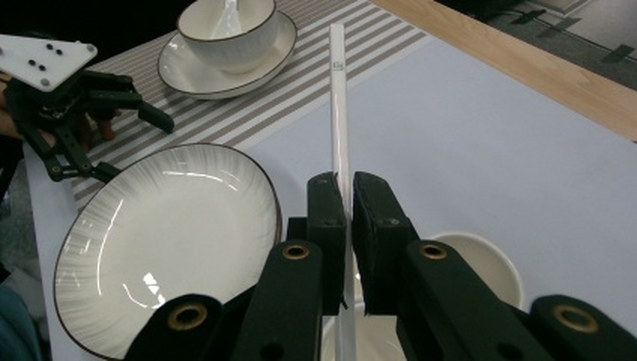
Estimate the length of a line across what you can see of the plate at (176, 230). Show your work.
Actual span: about 18.1 cm
Opposite edges: (54, 300), (269, 183)
Span in the image = sqrt((269 - 54)^2 + (300 - 183)^2) = 245 px
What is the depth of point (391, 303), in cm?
7.8
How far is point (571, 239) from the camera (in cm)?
25.0
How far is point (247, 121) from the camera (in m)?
0.373
